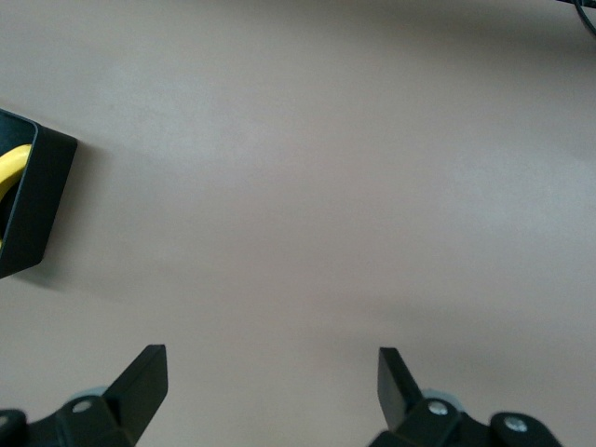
The range from the camera to the box at 42,206 is 54.9 cm.
In this image, the depth of the spot at 395,91 is roughly 57.0 cm.
The spot at 543,418 appears at a camera distance of 59.4 cm.
Looking through the camera, the spot at 337,216 is about 58.4 cm away.
The camera is separated from the spot at 336,295 by 59.2 cm.
The spot at 362,36 has a depth from the camera of 56.6 cm.
The spot at 152,196 sits 58.9 cm from the camera.
In camera coordinates, the spot at 189,134 has a depth of 58.1 cm.
